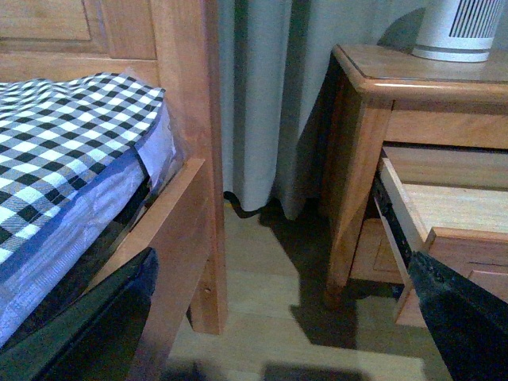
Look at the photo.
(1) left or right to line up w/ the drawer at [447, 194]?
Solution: right
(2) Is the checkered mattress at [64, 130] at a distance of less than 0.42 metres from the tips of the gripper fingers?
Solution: yep
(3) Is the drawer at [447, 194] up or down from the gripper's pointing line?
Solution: down
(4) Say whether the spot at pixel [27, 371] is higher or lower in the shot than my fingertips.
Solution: lower
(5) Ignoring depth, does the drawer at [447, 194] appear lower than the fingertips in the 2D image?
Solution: nope
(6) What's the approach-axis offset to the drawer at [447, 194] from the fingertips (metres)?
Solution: 0.288
